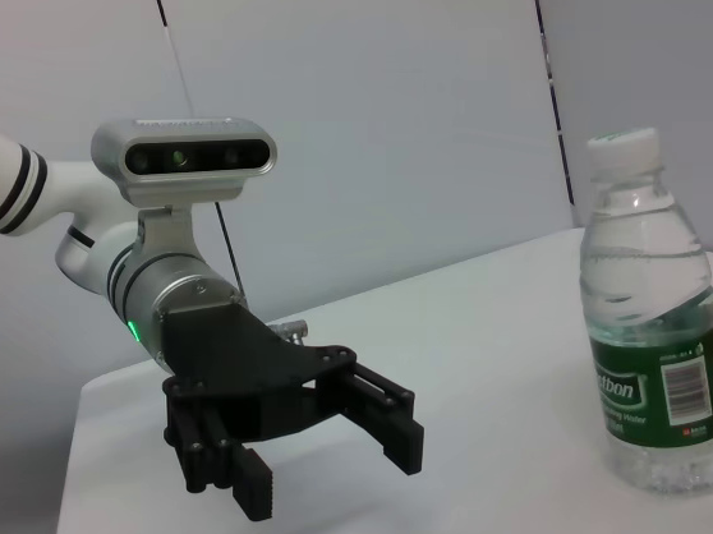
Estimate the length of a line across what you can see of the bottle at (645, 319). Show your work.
Real span ~ 17.7 cm
Edges: (645, 129), (645, 489)
Span in the image = 489 - 129 = 360 px
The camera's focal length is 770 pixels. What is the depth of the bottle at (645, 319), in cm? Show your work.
Distance = focal length * real span / span in the image = 770 * 17.7 / 360 = 37.9 cm
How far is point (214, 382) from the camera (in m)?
0.337
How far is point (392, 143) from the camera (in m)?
0.863
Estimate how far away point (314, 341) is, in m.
0.752
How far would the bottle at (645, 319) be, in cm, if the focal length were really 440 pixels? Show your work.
Distance = focal length * real span / span in the image = 440 * 17.7 / 360 = 21.6 cm
